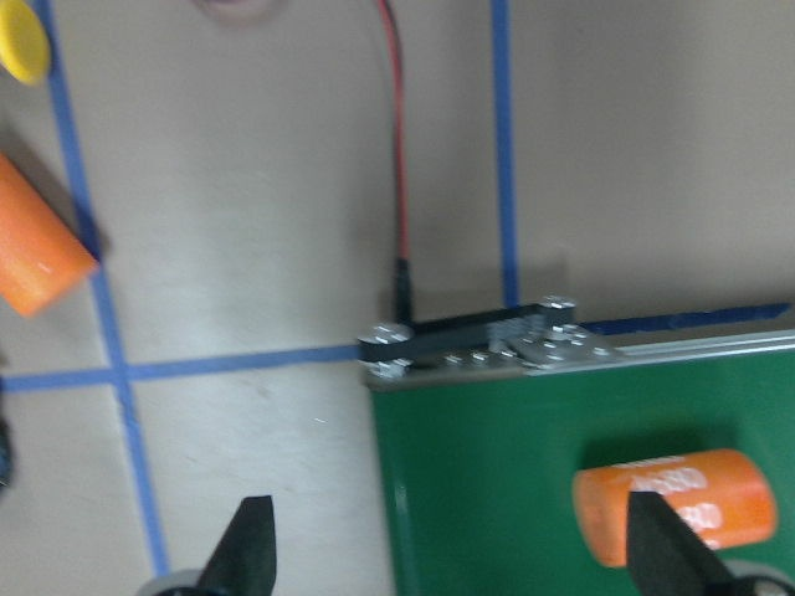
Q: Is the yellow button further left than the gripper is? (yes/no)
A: yes
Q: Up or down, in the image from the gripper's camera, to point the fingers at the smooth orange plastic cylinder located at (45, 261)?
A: up
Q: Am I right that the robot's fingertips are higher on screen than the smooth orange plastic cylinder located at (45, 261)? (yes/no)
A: no
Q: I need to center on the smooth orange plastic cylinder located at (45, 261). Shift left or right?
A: left
